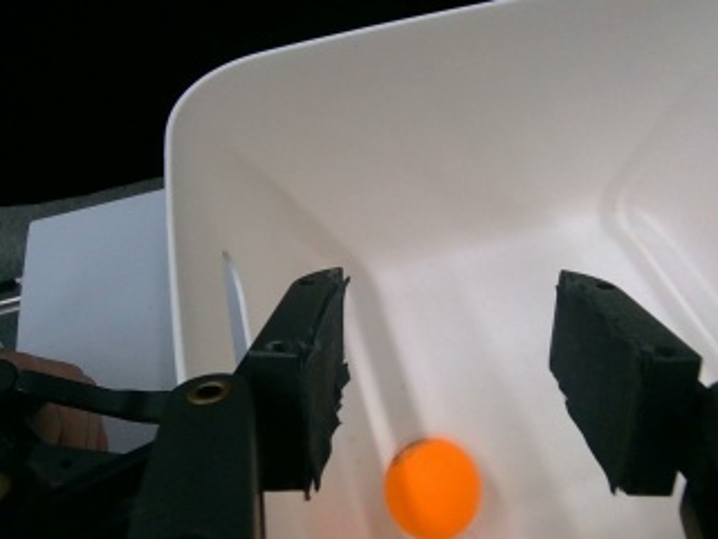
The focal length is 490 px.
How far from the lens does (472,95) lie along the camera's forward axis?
0.712 feet

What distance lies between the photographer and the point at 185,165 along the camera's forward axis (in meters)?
0.159

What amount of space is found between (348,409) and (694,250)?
213 millimetres

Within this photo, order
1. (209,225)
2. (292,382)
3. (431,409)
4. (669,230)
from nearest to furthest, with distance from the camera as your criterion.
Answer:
(292,382)
(209,225)
(431,409)
(669,230)

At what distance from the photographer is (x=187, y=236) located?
0.139m

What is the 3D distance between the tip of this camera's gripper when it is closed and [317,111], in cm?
12.0

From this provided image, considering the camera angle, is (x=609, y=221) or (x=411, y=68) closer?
(x=411, y=68)

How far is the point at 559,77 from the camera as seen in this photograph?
0.724 feet

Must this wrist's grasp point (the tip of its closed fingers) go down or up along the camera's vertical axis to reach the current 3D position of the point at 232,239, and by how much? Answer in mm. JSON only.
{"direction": "up", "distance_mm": 20}

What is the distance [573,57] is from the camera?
21.4 cm

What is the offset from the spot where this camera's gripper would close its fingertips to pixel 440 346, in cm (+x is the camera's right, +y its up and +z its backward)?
(2.7, -3.4, -15.3)

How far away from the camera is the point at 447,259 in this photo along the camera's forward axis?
291mm

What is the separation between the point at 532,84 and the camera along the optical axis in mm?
220

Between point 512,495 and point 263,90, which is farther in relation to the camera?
point 512,495

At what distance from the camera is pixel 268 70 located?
0.584 feet

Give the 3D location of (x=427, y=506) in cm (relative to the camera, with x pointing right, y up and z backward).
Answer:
(3.1, -10.8, -21.8)

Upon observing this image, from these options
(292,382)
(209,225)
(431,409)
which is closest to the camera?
(292,382)

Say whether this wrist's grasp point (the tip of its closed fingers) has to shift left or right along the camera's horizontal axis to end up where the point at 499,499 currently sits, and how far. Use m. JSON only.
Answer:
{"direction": "right", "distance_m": 0.047}

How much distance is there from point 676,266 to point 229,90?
256 millimetres

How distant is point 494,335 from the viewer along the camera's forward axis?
0.867 ft

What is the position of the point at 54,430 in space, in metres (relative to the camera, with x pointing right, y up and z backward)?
(-0.104, -0.055, -0.175)

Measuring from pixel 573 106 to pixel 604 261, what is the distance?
0.324ft

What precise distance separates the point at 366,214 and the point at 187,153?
0.113 meters

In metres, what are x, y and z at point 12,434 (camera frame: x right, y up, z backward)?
(-0.107, -0.051, -0.159)

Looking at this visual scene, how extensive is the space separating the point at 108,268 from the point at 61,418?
0.512ft

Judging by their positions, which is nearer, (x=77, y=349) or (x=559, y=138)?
(x=559, y=138)

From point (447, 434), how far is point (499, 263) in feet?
0.352
